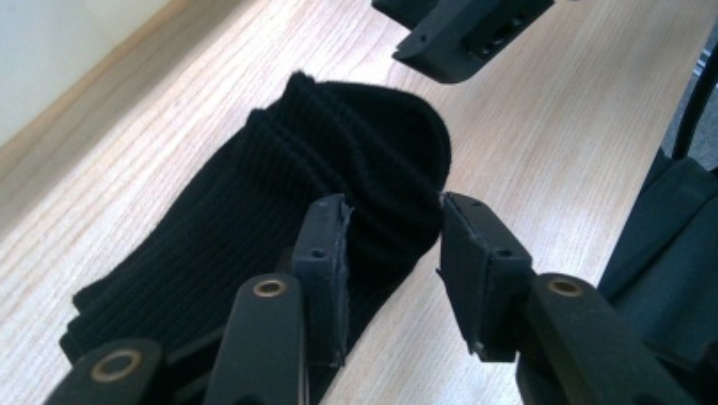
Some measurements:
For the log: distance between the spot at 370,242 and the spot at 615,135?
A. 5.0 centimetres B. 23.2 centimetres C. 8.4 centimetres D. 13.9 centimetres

D

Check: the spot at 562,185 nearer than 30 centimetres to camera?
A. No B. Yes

B

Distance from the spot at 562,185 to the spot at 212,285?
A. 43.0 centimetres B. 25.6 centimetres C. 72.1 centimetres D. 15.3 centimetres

D

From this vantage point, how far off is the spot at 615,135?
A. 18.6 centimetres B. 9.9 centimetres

A

